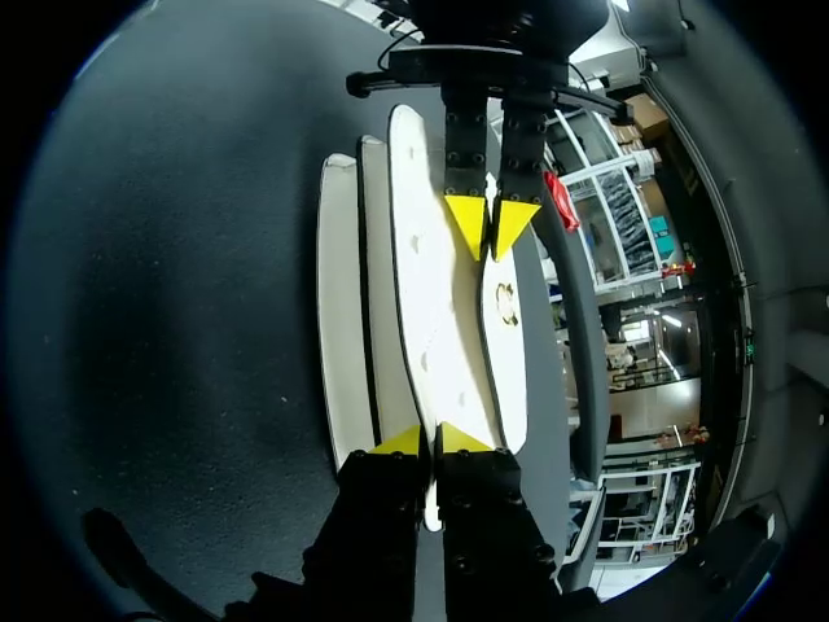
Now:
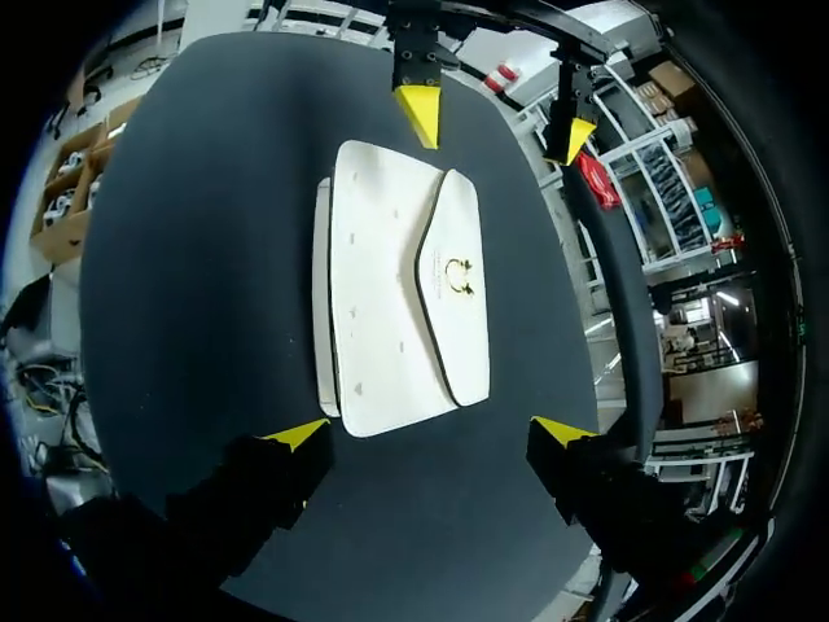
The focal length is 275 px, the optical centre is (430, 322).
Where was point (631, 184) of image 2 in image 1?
[583, 207]
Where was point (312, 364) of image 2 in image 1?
[320, 423]
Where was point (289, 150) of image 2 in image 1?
[291, 113]
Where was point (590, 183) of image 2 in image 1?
[557, 205]
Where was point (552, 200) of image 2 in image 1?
hidden
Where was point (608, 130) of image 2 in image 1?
[569, 154]
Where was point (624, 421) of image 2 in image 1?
[578, 437]
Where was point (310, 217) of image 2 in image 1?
[313, 204]
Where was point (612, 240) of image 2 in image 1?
[573, 262]
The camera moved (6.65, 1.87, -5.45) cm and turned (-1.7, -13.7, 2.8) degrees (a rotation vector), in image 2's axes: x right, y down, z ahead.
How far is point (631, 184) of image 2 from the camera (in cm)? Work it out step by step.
Match in image 1: (583, 207)
Lens distortion: too large to triangulate
Depth ≈ 225.6 cm
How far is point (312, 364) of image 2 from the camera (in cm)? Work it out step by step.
Match in image 1: (320, 423)
Lens distortion: too large to triangulate
Depth ≈ 19.3 cm
